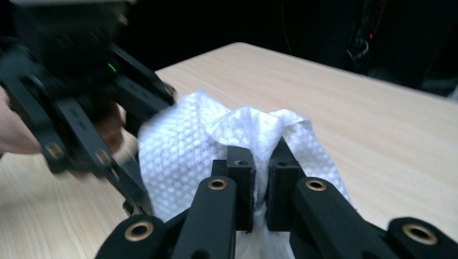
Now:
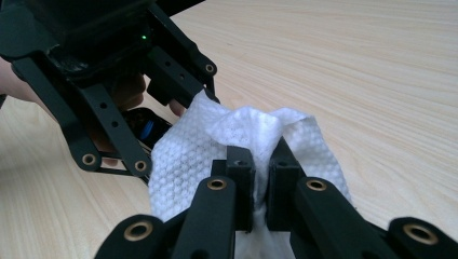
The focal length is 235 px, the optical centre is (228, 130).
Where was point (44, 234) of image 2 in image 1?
out of view
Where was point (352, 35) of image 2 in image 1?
[332, 111]
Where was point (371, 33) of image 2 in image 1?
[347, 113]
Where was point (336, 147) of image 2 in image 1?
hidden
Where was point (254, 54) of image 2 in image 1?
hidden
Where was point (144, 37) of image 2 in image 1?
moved
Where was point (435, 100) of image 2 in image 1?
[396, 188]
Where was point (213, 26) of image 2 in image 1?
[210, 83]
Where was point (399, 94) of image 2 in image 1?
[367, 177]
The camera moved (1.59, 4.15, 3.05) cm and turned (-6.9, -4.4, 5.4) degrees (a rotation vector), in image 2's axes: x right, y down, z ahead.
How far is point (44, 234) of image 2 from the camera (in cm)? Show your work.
In image 1: out of view, so can't triangulate
Depth ≈ 18.5 cm
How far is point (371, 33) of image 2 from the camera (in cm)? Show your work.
In image 1: (347, 113)
Lens distortion: small
Corrected for the turn = (347, 113) rotated by (6.9, 4.4, -5.4) degrees = (370, 70)
Shift in y = 70 - 33 = 37 px
Pixels from centre = 70 - 130 = -60 px
Depth = (focal length × move down - pixels from centre × move ahead) / shift = (235 × 4.15 - (-60) × 3.05) / 37 = (975.25 - (-183)) / 37 = 1158.25 / 37 = 31.3 cm
